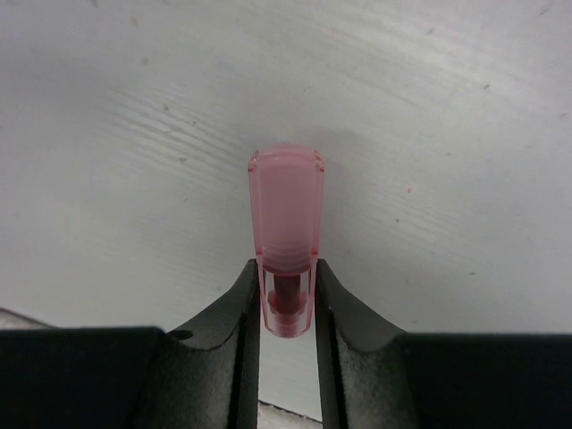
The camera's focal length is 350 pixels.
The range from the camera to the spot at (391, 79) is 14 cm.
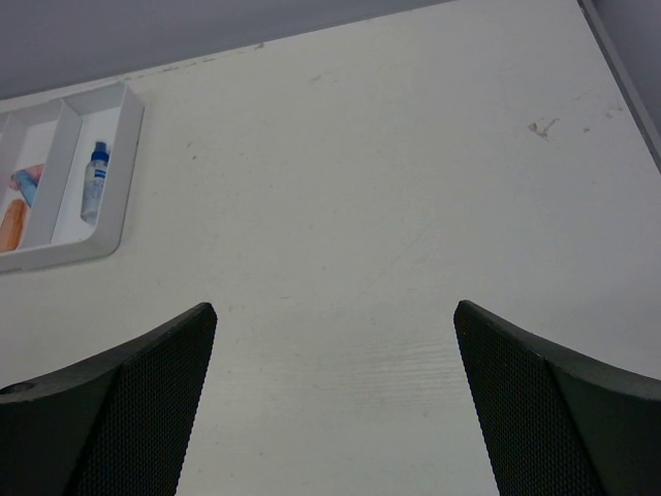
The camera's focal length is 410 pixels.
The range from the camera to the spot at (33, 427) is 6 cm.
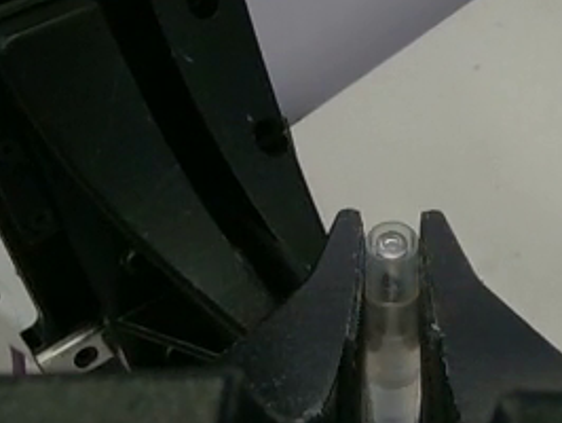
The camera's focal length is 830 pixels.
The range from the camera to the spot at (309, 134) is 73 cm.
